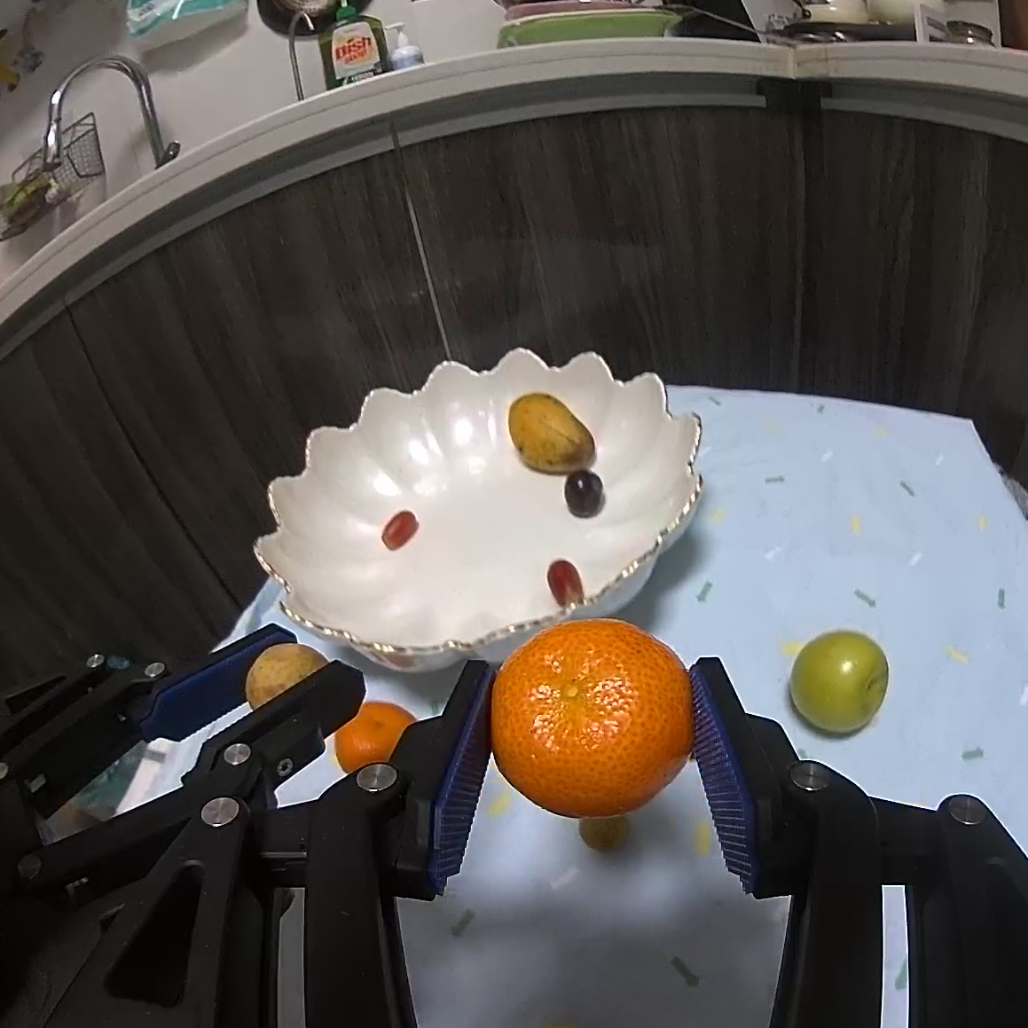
Looking at the picture, what's the actual width of the tangerine located at column 590, row 704?
=> The physical width of the tangerine located at column 590, row 704 comes out to 0.040 m.
What's the range from the camera to the tangerine located at column 590, row 704?
=> The tangerine located at column 590, row 704 lies at roughly 0.099 m from the camera.
I want to know how far the tangerine located at column 590, row 704 is from the yellow-green fruit located at column 841, row 669.
=> The tangerine located at column 590, row 704 and the yellow-green fruit located at column 841, row 669 sit about 0.165 m from each other.
